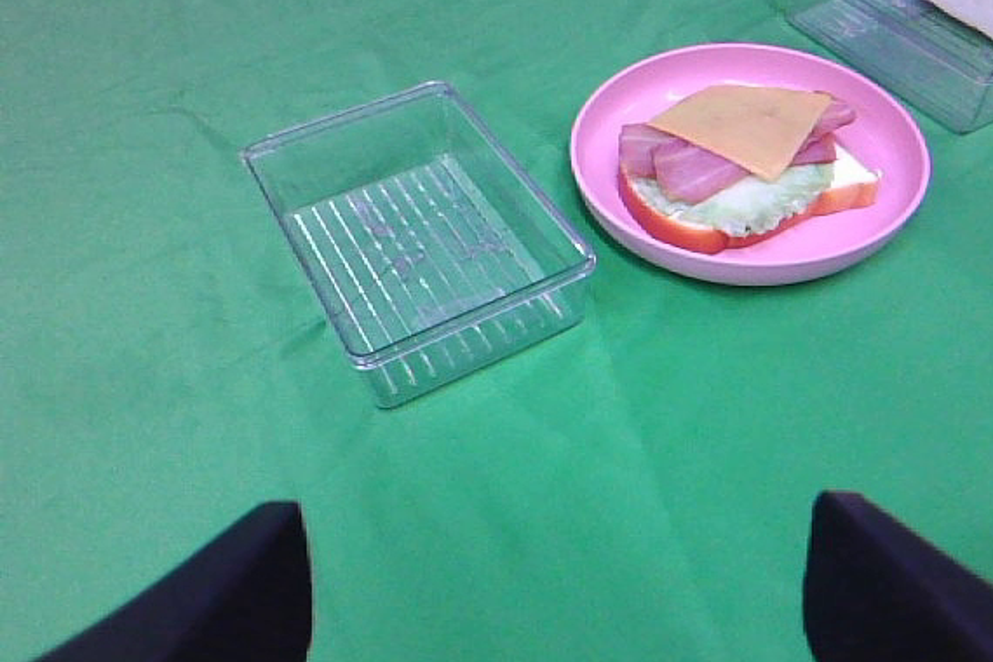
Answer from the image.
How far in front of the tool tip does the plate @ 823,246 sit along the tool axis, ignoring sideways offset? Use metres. 0.376 m
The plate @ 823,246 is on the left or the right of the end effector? right
